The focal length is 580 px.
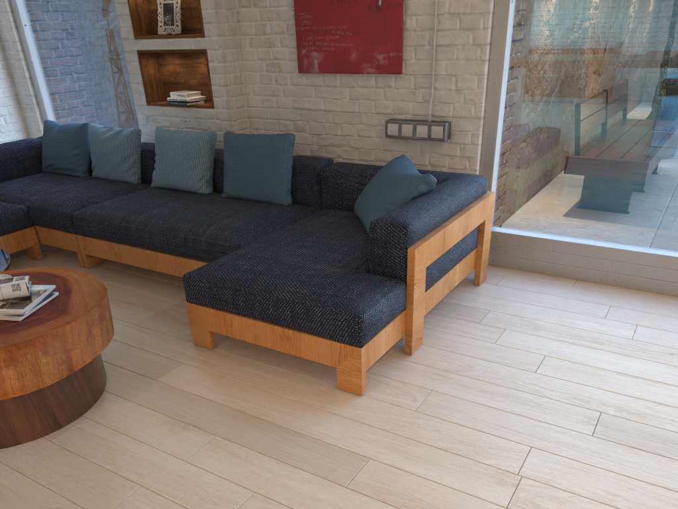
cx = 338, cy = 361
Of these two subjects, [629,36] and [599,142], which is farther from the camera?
[599,142]

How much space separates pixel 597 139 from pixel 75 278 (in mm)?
2790

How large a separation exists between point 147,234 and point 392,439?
208 centimetres

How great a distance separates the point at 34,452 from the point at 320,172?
2.27 m

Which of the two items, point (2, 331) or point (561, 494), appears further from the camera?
point (2, 331)

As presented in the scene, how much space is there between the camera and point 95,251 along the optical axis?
3809 mm

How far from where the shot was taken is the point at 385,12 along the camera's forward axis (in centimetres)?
331

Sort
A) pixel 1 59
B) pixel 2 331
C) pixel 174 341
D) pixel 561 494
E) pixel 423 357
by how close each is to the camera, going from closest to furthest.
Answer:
pixel 561 494 < pixel 2 331 < pixel 423 357 < pixel 174 341 < pixel 1 59

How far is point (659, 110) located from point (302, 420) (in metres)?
2.42

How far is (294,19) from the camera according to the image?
3.62 metres

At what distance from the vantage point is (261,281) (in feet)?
8.57

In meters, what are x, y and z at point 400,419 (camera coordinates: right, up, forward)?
(0.25, -0.23, 2.35)

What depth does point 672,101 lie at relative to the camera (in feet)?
9.53

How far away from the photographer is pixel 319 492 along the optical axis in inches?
78.9

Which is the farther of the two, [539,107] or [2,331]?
[539,107]

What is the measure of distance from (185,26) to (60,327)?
117 inches

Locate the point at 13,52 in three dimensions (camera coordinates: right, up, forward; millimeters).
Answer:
(-2922, 2777, 5183)

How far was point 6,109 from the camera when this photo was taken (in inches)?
212

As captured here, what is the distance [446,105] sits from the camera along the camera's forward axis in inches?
134

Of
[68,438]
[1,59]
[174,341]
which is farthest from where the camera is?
[1,59]

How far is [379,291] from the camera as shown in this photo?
8.14 ft

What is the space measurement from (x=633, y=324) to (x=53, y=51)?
518 cm

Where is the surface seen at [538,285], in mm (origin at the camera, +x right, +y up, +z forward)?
(1190, 454, 3440)
